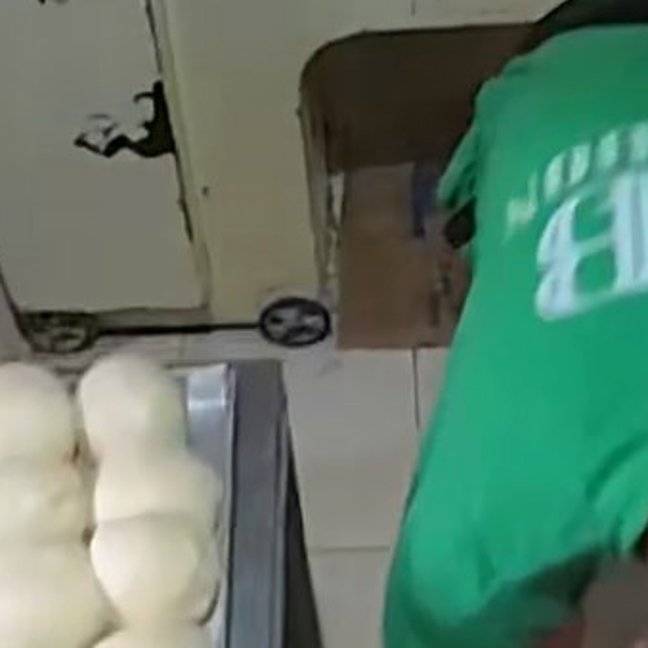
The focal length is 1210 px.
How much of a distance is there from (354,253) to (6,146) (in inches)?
38.20

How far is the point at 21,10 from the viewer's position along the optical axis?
161.8 cm

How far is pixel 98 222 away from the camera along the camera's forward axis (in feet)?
6.222

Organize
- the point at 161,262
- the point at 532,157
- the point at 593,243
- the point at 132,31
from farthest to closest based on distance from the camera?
the point at 161,262 > the point at 132,31 > the point at 532,157 > the point at 593,243

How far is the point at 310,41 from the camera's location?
1.764m

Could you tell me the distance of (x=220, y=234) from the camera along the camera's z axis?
78.36 inches

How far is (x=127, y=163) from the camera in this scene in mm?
1828

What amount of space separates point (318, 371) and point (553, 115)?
4.602ft

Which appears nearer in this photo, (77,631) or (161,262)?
(77,631)

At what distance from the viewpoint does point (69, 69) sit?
1.690m

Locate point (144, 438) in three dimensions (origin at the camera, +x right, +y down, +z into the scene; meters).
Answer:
(-0.123, 0.077, 0.840)

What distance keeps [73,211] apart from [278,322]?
0.442 metres

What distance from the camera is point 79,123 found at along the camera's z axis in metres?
1.752

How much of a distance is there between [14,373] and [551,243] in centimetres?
40.9

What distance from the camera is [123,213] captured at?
1.888 meters

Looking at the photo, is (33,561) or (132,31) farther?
(132,31)

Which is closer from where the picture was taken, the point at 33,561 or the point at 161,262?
the point at 33,561

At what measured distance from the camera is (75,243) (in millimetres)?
1916

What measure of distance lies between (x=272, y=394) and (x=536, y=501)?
0.254 m

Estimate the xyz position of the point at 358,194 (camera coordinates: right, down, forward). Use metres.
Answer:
(0.073, -0.277, 2.542)

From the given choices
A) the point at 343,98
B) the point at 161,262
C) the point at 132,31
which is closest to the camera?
the point at 132,31

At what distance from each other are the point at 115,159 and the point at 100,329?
1.307ft

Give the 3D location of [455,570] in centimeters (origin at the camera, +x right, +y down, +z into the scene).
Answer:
(7.8, 14.5, 74.1)
